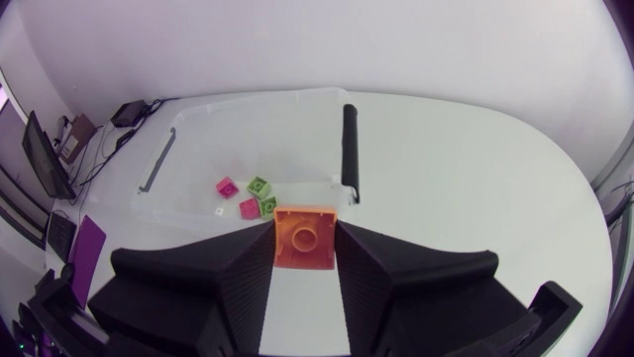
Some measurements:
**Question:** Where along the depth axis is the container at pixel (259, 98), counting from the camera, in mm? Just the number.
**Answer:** 300

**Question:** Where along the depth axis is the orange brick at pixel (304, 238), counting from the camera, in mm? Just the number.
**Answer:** 106

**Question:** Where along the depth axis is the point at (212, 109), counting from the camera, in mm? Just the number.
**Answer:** 316

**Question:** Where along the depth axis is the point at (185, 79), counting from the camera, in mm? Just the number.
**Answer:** 654

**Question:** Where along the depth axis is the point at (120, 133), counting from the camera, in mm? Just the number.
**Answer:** 751

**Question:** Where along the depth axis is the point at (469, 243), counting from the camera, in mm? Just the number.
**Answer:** 278

